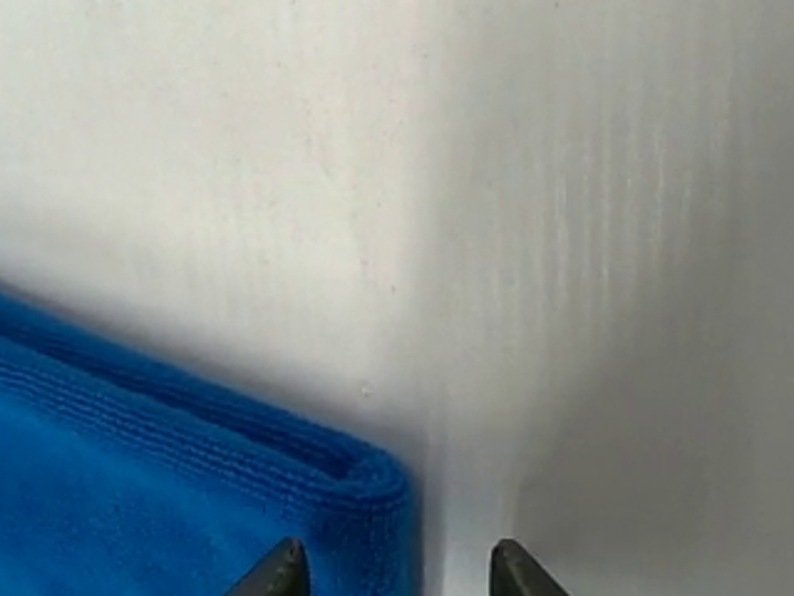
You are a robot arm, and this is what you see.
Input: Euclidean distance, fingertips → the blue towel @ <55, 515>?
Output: 0.106 m
